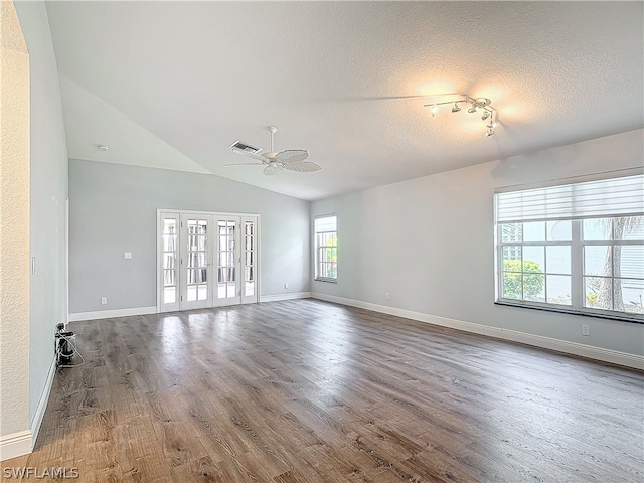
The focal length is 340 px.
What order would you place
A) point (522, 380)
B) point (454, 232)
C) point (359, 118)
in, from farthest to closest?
point (454, 232) → point (359, 118) → point (522, 380)

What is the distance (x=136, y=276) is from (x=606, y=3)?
7.57m

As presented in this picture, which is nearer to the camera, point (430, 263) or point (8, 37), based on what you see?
point (8, 37)

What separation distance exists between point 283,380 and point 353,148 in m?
3.43

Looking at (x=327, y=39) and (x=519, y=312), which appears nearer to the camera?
(x=327, y=39)

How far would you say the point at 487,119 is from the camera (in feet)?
12.3

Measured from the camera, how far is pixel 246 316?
21.9 feet

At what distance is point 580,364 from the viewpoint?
3801 millimetres

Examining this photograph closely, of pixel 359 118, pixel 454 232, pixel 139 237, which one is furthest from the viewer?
pixel 139 237

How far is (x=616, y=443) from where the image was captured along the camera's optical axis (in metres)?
2.27

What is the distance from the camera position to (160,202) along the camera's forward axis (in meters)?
7.15

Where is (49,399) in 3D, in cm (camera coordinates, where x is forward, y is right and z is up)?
(299, -239, -139)

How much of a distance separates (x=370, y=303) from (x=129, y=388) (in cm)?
496

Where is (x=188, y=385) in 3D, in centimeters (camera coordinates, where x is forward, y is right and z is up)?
(328, -128, -139)

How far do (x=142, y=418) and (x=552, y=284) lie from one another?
486 cm

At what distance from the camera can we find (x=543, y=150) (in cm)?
446

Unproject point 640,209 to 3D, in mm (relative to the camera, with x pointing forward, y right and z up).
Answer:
(3709, 3474, 346)

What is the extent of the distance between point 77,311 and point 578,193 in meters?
8.14

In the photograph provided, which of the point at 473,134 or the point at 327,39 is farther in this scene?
the point at 473,134

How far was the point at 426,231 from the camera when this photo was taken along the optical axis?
19.8 feet

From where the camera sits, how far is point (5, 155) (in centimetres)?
216

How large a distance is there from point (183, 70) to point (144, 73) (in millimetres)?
533

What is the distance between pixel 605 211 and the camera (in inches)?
156
